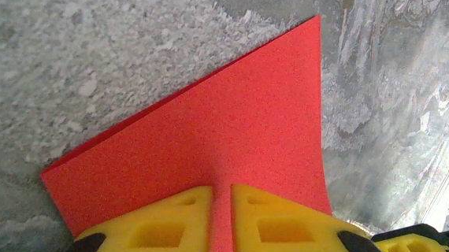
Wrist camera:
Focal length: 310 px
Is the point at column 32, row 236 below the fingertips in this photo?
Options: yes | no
yes
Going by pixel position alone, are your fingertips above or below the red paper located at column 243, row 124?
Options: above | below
below
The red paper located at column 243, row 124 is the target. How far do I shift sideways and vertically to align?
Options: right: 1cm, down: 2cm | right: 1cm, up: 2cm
right: 1cm, up: 2cm
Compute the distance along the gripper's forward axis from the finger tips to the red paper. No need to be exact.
1cm.
